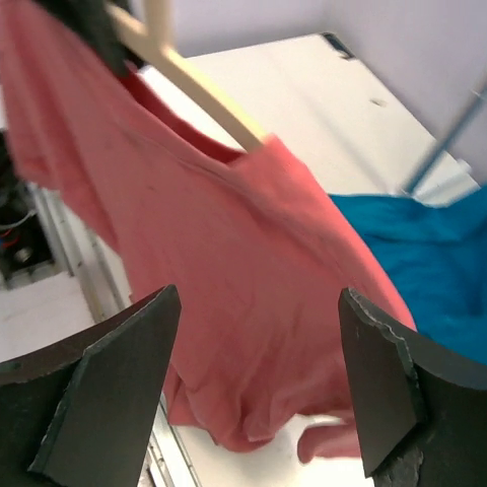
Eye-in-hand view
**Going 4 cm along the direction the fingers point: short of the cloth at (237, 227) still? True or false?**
true

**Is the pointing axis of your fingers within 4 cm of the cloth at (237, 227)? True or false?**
false

